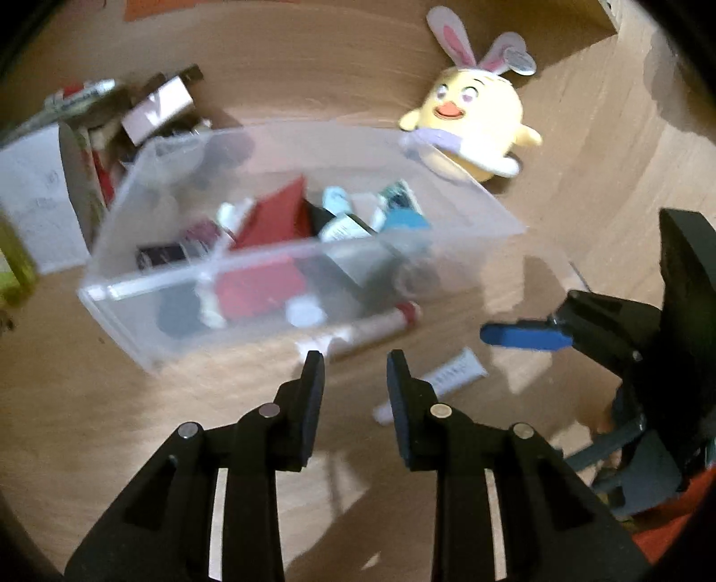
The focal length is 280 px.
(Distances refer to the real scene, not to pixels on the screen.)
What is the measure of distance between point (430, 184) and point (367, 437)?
222 millimetres

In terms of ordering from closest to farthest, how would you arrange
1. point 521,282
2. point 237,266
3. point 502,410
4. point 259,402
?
point 237,266, point 259,402, point 502,410, point 521,282

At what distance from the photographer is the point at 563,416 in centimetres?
15.6

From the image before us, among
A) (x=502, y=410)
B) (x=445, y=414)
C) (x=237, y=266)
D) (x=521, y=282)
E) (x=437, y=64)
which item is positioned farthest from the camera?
(x=437, y=64)

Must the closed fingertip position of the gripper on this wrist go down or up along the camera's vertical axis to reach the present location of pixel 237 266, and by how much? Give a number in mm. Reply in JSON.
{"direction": "up", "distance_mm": 44}

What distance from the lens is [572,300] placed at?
5.37 inches

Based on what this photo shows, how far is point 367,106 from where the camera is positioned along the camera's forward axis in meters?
0.337

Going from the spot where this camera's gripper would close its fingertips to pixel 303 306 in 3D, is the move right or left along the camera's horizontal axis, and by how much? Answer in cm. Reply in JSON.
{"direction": "left", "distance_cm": 2.8}

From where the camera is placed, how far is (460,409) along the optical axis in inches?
6.00

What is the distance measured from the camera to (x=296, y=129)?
20.2 centimetres

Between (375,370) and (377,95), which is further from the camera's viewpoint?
(377,95)

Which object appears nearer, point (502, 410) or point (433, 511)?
point (433, 511)

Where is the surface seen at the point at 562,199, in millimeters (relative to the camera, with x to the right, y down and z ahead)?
(289, -126, 293)

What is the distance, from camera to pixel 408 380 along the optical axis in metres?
0.096

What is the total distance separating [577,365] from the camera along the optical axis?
0.628 feet

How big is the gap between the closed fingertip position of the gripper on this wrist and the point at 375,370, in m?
0.035

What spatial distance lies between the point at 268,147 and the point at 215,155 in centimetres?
4.6

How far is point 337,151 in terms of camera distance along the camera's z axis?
0.237 m

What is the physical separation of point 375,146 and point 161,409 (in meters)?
0.278

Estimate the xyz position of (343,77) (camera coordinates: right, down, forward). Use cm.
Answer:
(-1.9, -28.3, 28.7)

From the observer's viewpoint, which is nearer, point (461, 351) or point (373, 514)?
point (373, 514)

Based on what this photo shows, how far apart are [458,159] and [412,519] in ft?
1.146

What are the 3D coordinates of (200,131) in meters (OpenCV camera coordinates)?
(-0.160, -0.162, 0.213)

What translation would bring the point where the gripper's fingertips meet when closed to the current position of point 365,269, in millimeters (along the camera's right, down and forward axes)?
(4, -45, 6)

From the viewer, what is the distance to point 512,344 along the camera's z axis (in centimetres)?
15.0

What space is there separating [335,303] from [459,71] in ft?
1.133

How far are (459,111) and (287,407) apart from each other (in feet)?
1.167
